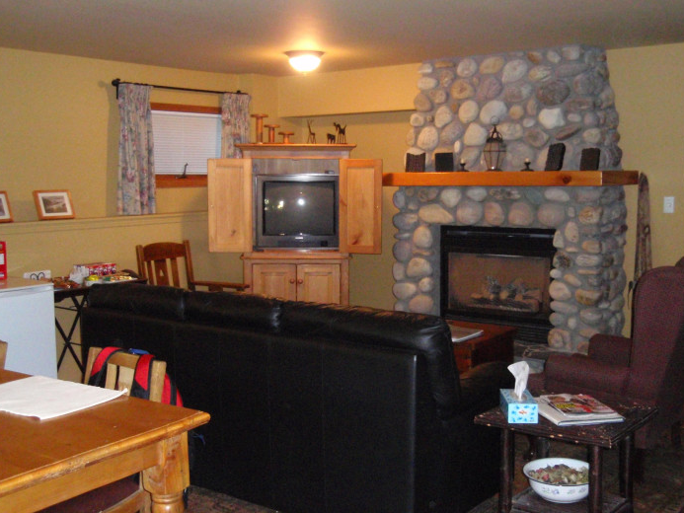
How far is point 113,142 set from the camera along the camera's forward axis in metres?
5.86

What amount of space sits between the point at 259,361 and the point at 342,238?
10.2ft

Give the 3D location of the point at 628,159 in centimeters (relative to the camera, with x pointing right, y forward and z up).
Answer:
(211, 554, 72)

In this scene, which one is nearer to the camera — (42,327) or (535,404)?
(535,404)

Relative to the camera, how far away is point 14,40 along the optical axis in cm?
489

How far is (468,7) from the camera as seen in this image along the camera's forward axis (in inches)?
161

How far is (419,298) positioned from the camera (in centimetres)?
616

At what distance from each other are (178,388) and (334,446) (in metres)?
0.83

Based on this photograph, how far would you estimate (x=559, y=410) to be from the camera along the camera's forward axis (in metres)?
2.71

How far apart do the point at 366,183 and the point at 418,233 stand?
1.97ft

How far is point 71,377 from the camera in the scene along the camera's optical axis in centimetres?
545

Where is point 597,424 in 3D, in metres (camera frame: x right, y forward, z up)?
(0.90, 2.64, -0.59)

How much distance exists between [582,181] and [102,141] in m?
3.58

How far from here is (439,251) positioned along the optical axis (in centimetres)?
616

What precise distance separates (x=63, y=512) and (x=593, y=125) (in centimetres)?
440

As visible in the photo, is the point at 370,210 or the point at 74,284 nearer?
the point at 74,284

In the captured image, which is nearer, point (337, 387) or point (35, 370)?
point (337, 387)

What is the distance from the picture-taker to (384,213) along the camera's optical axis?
688cm

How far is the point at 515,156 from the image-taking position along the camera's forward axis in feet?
18.5

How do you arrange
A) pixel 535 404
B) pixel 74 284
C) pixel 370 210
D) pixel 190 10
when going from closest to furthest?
pixel 535 404
pixel 190 10
pixel 74 284
pixel 370 210

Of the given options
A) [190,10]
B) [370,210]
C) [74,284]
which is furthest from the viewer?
[370,210]

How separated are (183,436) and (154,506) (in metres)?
0.22

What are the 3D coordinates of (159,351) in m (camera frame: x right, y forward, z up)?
(-0.82, 3.33, -0.43)
